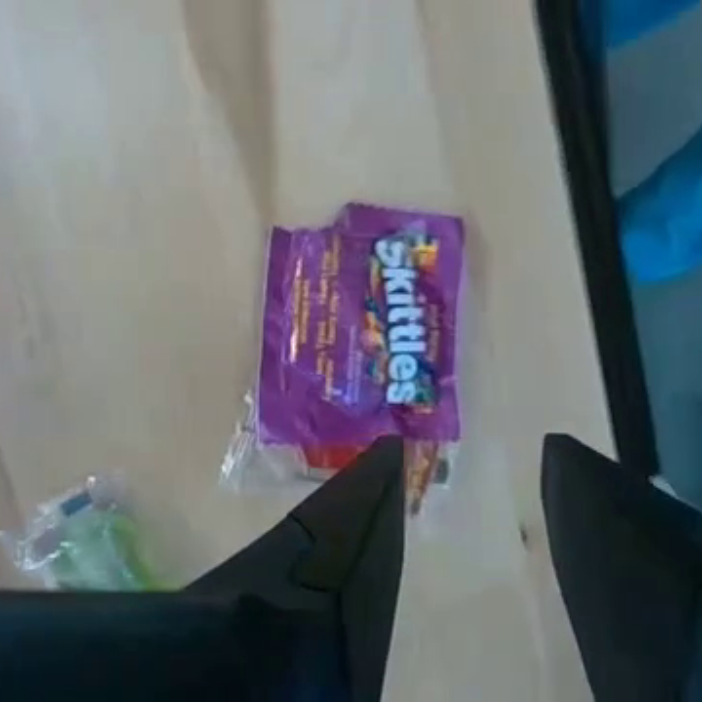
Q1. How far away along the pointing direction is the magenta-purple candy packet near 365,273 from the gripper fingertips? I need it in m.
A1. About 0.123 m.

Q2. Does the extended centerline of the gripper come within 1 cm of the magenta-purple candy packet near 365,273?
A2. No.

